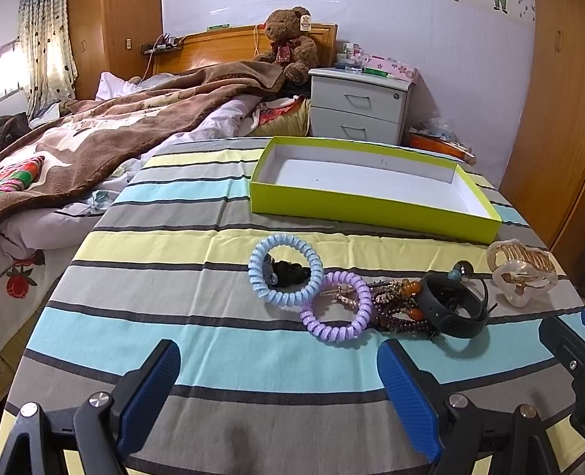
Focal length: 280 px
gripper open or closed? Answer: The gripper is open.
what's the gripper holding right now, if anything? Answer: nothing
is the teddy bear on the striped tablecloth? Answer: no, it's in the background
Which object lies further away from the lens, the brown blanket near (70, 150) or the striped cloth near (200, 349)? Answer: the brown blanket
